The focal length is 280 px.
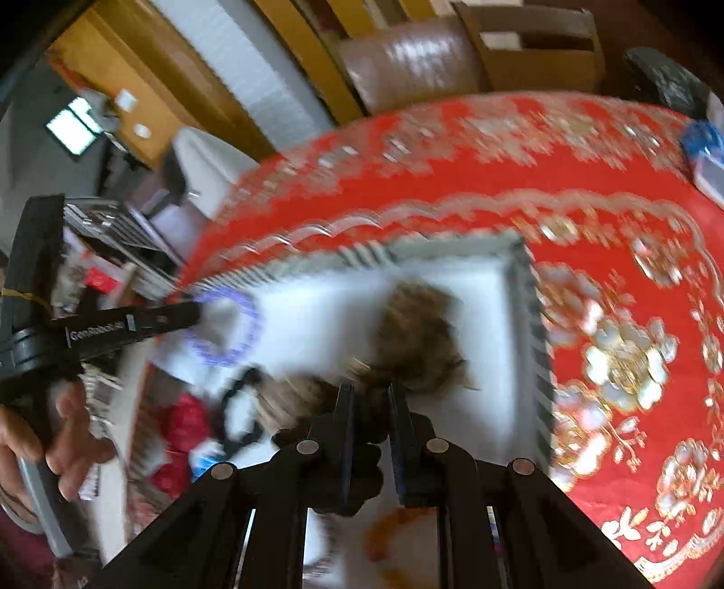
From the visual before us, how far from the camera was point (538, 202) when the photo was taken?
172 millimetres

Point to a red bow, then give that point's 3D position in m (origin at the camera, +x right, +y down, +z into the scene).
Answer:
[181,417], at (-0.156, 0.082, 0.191)

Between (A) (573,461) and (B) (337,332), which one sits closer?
(A) (573,461)

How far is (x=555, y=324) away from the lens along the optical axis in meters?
0.134

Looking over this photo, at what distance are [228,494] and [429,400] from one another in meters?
0.114

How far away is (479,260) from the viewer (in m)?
0.154

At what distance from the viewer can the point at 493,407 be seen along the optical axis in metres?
0.129

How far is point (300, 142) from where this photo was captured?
84.7 centimetres

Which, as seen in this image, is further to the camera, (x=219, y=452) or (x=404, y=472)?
(x=219, y=452)

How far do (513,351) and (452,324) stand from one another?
39mm

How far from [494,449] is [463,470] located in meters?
0.074

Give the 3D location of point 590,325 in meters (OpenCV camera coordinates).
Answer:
(0.131, 0.002, 0.124)

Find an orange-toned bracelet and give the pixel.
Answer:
(398, 535)

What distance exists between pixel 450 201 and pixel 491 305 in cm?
10.5

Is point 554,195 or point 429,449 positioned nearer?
point 429,449

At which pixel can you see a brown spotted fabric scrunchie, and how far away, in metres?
(416, 345), 0.143 metres

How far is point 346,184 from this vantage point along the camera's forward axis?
27.8cm

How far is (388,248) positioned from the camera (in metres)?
0.162

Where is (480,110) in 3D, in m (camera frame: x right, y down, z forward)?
(0.149, -0.271, 0.260)

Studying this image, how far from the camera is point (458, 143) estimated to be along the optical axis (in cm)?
24.1
